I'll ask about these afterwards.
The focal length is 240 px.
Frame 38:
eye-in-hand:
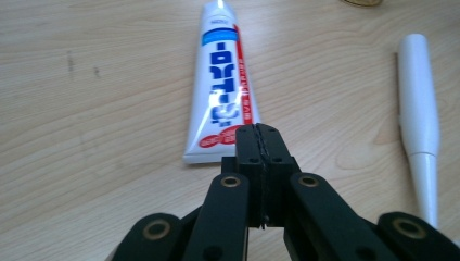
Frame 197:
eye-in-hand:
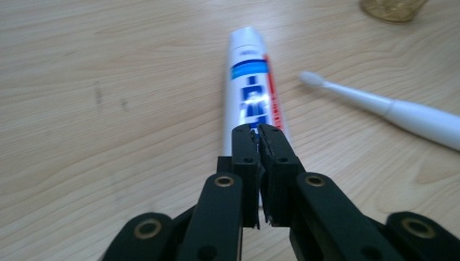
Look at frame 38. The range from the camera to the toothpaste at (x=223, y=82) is 18.0 cm.
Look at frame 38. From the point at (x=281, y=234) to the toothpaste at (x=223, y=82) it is 11.3 cm.
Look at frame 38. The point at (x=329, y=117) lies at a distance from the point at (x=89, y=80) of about 21.2 cm.
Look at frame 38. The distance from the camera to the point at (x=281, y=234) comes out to 14.7 cm.
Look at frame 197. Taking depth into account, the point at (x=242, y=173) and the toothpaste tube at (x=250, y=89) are 11.6 cm apart.
